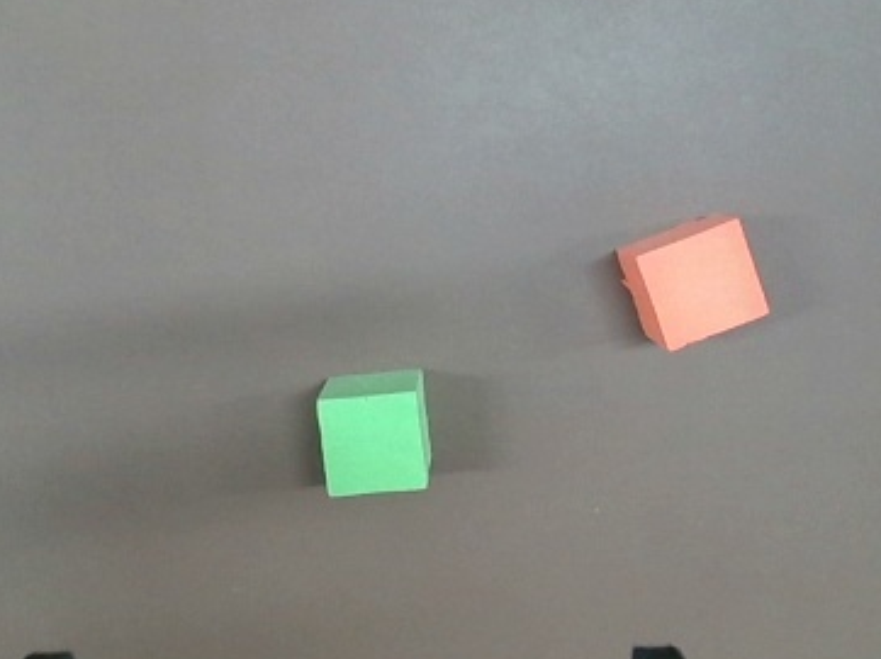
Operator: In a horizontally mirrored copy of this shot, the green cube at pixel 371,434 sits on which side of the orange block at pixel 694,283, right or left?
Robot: right
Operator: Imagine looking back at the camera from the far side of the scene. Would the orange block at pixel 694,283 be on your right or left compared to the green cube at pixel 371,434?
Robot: left
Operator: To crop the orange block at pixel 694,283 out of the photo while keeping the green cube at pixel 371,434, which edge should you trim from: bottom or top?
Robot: top
